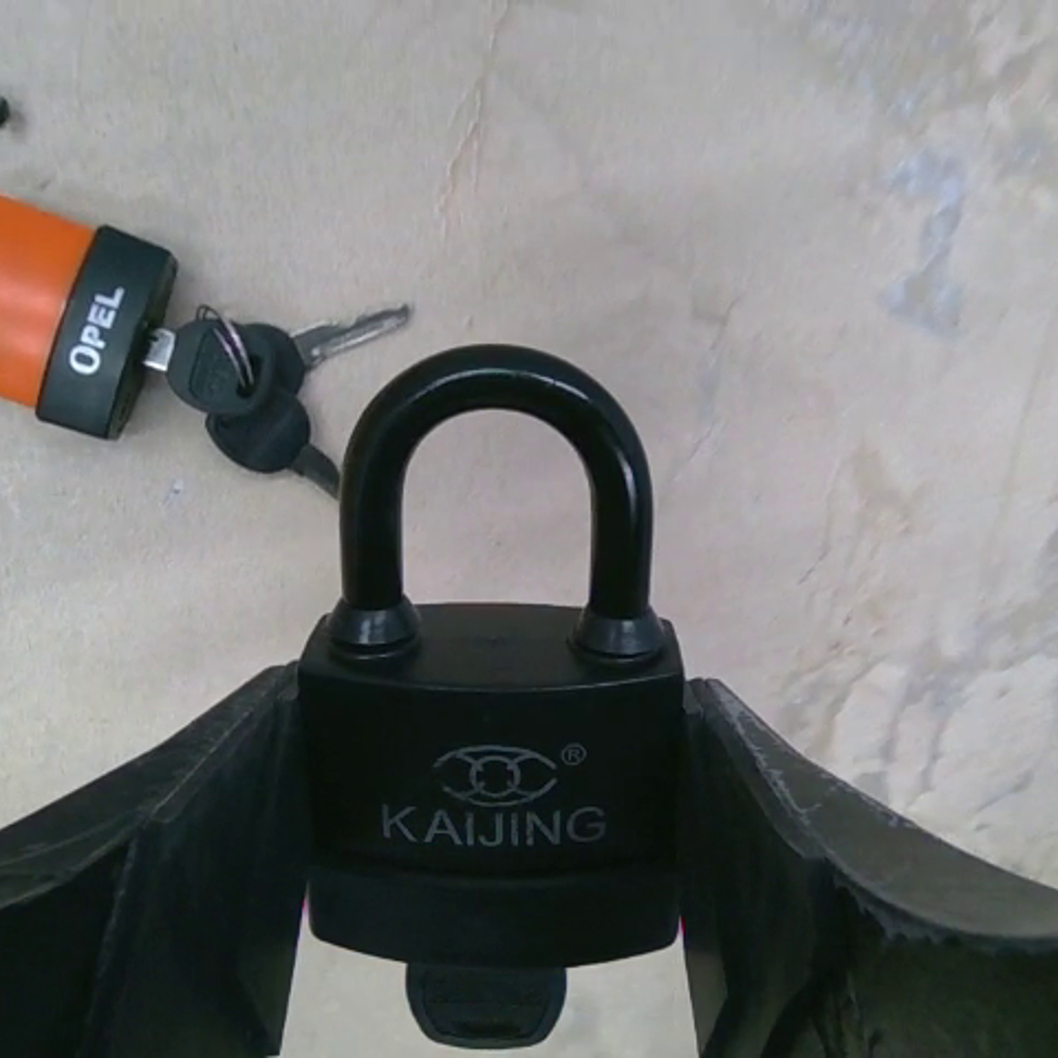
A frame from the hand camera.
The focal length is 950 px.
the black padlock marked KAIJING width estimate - 2.0 inches
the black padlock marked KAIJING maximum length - 3.3 inches
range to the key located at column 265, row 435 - 9.2 inches
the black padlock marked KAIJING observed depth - 4.8 inches
